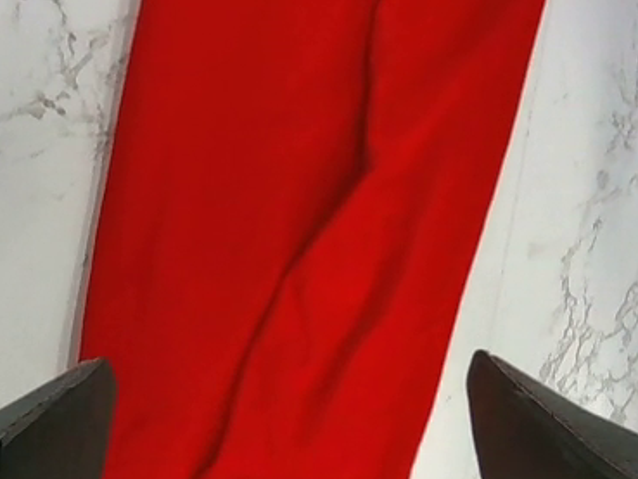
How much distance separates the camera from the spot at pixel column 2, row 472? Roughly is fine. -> about 0.09 m
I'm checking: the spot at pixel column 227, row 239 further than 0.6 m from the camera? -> no
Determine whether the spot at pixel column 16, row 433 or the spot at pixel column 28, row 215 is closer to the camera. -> the spot at pixel column 16, row 433
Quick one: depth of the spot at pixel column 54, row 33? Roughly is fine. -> about 0.27 m
